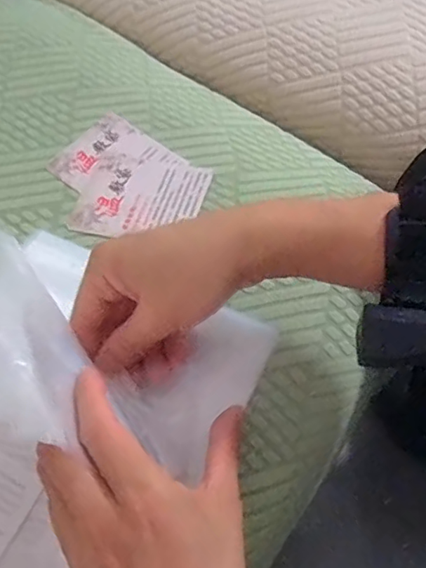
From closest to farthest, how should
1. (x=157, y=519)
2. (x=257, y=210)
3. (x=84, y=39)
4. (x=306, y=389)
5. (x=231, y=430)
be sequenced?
(x=157, y=519), (x=257, y=210), (x=231, y=430), (x=306, y=389), (x=84, y=39)

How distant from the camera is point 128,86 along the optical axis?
0.516 metres

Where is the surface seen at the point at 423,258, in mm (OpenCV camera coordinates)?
(111, -14, 281)

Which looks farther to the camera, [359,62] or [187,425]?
[359,62]

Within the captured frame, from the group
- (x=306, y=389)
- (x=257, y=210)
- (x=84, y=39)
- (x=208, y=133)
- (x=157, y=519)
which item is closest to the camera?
(x=157, y=519)

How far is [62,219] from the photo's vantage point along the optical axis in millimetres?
446

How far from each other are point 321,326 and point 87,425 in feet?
0.592

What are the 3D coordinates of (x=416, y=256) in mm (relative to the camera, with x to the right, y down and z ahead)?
(107, -14, 281)

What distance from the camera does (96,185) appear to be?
0.460 m

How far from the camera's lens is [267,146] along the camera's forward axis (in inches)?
18.84

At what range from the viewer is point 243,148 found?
0.472 metres

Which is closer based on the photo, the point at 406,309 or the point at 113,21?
the point at 406,309

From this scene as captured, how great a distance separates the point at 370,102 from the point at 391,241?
241mm

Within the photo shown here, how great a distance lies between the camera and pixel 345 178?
467mm

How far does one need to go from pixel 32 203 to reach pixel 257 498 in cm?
28.8

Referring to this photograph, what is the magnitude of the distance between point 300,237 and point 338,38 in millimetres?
291

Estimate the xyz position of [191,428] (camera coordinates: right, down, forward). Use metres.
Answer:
(-0.014, 0.095, 0.362)

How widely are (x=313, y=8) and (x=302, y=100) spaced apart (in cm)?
9.5

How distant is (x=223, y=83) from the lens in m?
0.533

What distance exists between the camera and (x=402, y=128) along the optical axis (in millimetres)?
466

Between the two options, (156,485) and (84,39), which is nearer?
(156,485)

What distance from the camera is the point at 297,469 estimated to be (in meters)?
0.368

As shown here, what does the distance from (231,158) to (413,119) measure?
0.528 feet
